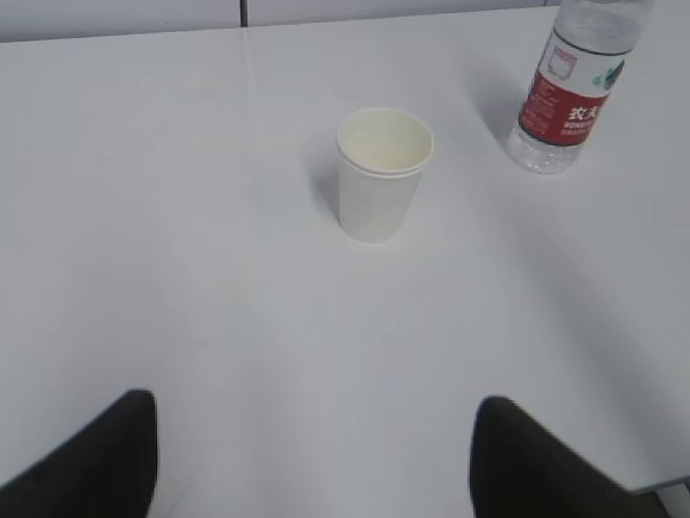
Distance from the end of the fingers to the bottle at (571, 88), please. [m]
0.396 metres
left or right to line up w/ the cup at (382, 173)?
Right
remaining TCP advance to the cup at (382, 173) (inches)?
11.1 inches
